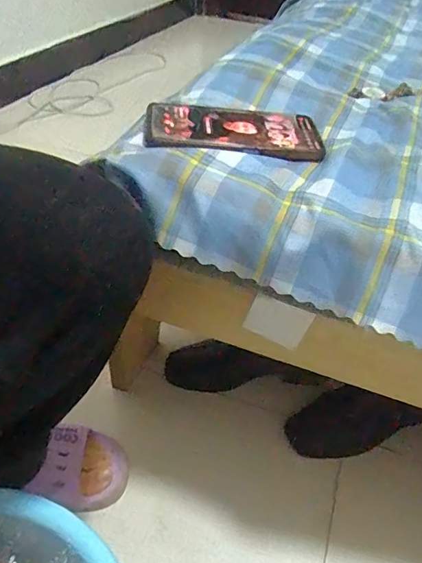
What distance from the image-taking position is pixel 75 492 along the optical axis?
56.8 centimetres

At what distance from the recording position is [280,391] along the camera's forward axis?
27.94 inches

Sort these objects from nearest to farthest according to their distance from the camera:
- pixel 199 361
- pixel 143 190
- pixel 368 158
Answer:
pixel 143 190 < pixel 368 158 < pixel 199 361

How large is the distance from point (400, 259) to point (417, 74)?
1.374 ft

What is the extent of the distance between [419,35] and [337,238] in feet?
1.97

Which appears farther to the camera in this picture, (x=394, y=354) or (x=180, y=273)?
(x=180, y=273)

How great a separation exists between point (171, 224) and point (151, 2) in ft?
5.42

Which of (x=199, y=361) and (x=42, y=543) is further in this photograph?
(x=199, y=361)

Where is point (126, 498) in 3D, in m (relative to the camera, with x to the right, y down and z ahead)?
(-0.106, 0.275, 0.595)

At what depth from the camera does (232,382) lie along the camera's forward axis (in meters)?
0.72

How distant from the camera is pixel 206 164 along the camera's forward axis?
0.39m

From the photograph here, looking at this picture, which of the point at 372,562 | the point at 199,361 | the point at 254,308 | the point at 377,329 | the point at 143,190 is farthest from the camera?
the point at 199,361

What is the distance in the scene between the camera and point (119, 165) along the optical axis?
0.39 m

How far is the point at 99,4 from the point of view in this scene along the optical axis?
5.502 feet

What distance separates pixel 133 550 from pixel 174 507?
2.73 inches

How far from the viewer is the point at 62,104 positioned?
1597 millimetres

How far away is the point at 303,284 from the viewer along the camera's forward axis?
36.4cm

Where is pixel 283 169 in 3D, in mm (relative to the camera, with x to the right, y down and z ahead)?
(63, -97, 403)

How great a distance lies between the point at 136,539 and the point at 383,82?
634 mm

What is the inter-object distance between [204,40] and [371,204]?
1.82 metres

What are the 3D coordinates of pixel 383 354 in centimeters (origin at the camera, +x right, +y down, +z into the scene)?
(17.6, 7.5, 46.9)

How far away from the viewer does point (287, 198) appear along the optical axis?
1.239 feet

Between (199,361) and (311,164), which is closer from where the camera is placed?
(311,164)
